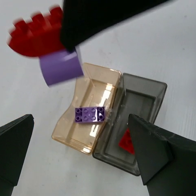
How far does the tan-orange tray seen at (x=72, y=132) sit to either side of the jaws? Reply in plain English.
2.3 cm to the left, roughly.

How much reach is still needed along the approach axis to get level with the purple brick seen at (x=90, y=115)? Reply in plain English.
Around 10.1 cm forward.

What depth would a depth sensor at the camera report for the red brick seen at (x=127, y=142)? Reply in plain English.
Roughly 29.2 cm.

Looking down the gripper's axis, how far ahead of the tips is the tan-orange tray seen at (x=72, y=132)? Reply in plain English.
The tan-orange tray seen at (x=72, y=132) is 8.3 cm ahead.

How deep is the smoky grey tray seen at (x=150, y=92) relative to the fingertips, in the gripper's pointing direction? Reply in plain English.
Around 13.2 cm forward.

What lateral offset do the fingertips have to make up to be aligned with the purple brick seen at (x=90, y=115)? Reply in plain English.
That's 1.6 cm to the right.

